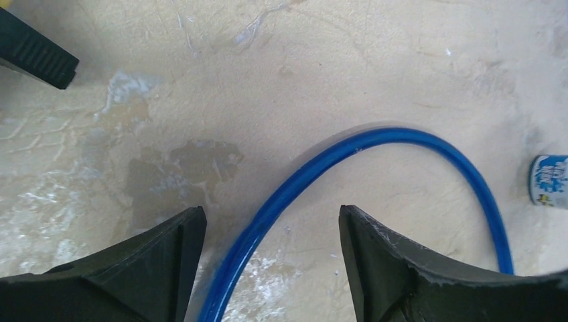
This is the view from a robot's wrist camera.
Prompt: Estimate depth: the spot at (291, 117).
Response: Somewhere near 18.0cm.

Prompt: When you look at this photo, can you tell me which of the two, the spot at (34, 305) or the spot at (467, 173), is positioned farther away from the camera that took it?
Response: It would be the spot at (467, 173).

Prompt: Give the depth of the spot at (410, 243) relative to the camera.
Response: That's 9.5cm.

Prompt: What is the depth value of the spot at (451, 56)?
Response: Its depth is about 26.2cm.

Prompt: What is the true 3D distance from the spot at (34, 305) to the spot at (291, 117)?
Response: About 14.8cm, straight-line.

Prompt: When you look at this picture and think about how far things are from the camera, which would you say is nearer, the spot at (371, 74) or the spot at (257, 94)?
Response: The spot at (257, 94) is nearer the lens.

